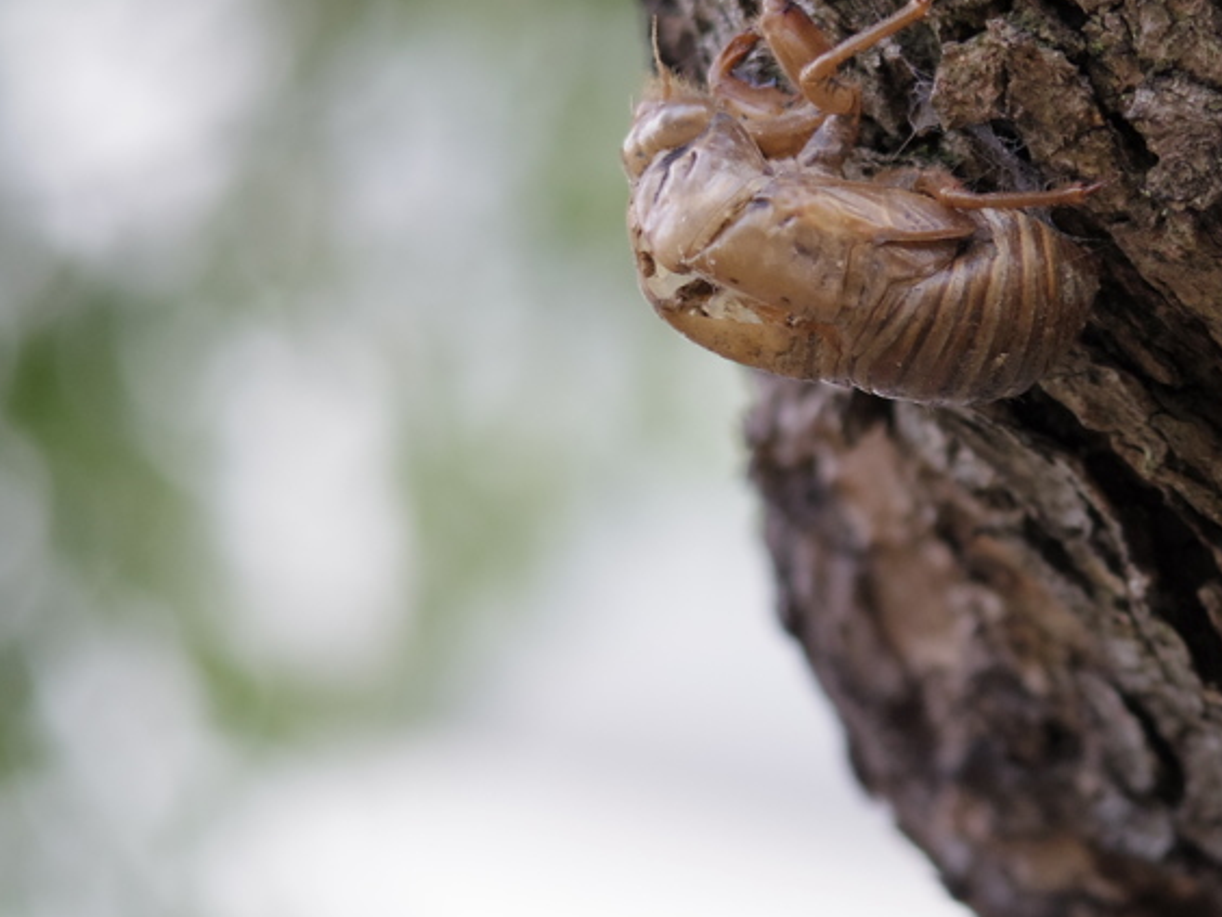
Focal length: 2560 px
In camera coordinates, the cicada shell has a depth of 143 millimetres.
